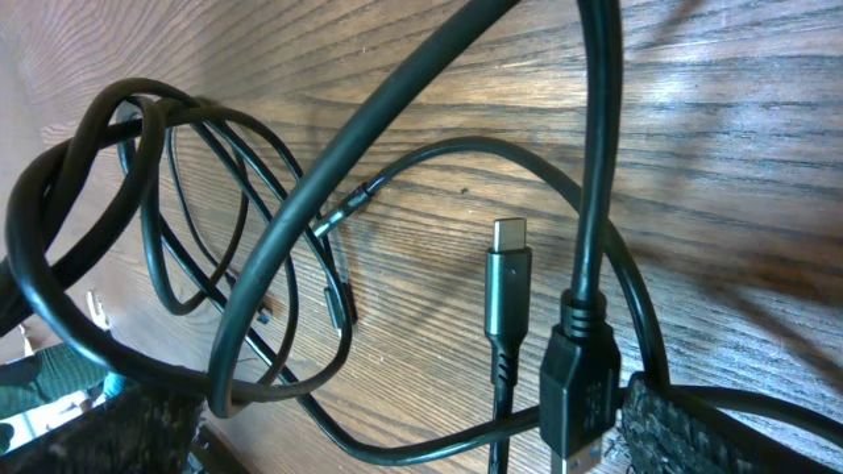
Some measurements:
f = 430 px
Centring the larger plug at pixel column 577, row 382 horizontally in the frame: does it need to travel right or left?

left

So the gripper's too far from the USB-C plug at pixel column 507, row 270 — which way should it move in the image, up or down?

up

From the camera's view, does the USB-C plug at pixel column 507, row 270 sit left or right of the gripper?

right

